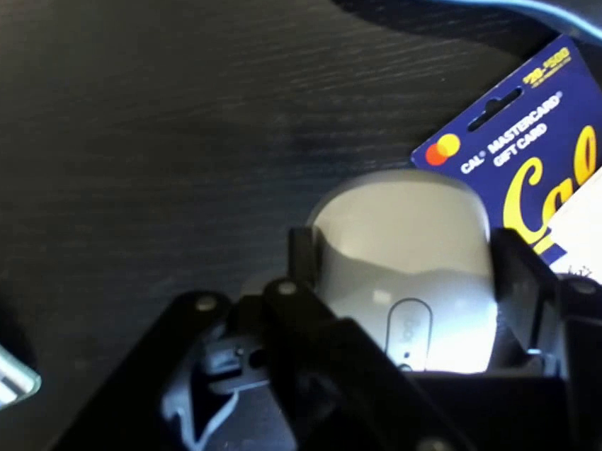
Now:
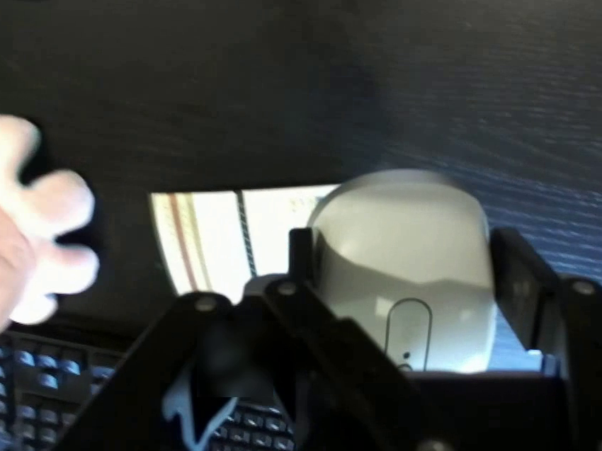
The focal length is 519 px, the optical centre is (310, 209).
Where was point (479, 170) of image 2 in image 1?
[96, 182]
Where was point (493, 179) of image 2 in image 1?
[120, 188]
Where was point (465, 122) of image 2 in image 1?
[40, 123]
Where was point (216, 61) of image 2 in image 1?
out of view
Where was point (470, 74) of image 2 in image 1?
[10, 58]
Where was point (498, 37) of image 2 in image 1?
out of view
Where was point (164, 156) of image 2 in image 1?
out of view
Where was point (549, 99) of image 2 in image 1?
[130, 63]
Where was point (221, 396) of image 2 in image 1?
on the gripper
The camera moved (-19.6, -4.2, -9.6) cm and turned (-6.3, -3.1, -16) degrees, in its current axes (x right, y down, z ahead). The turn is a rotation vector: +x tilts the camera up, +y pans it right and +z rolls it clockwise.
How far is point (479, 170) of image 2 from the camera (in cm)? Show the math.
Same point in image 1: (96, 182)
Lens distortion: small
With the camera's turn undone = (96, 182) rotated by (6.3, 3.1, 16) degrees = (148, 72)
Parallax in x = 148 − 479 = -331 px
Pixels from centre = 148 − 310 = -162 px
Depth = (focal length × move right − pixels from centre × move ahead) ÷ parallax = (519 × (-19.6) − (-162) × (-9.6)) ÷ (-331) = (-10172.4 − 1555.2) ÷ (-331) = -11727.6 ÷ (-331) = 35.4 cm
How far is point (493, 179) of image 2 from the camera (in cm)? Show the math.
Same point in image 1: (120, 188)
Lens distortion: small
With the camera's turn undone = (120, 188) rotated by (6.3, 3.1, 16) degrees = (169, 84)
Parallax in x = 169 − 493 = -324 px
Pixels from centre = 169 − 310 = -141 px
Depth = (focal length × move right − pixels from centre × move ahead) ÷ parallax = (519 × (-19.6) − (-141) × (-9.6)) ÷ (-324) = (-10172.4 − 1353.6) ÷ (-324) = -11526 ÷ (-324) = 35.6 cm
